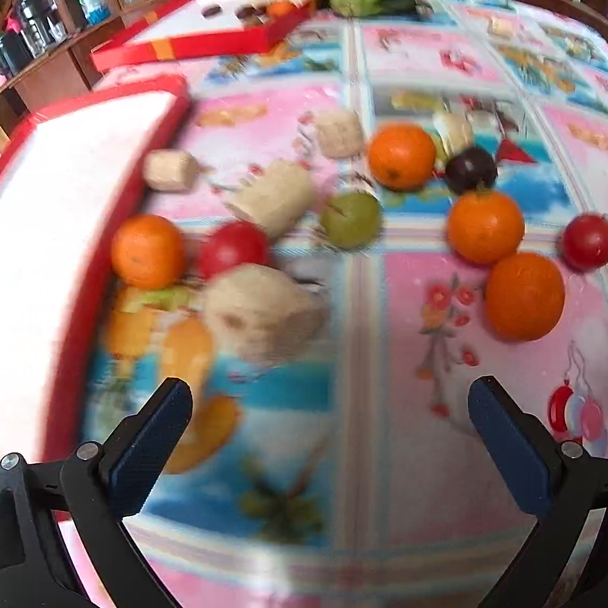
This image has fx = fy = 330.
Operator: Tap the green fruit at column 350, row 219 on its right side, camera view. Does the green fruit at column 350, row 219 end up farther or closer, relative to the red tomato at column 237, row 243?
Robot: Closer.
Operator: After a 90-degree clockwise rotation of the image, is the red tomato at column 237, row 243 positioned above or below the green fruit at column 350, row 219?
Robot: Above.
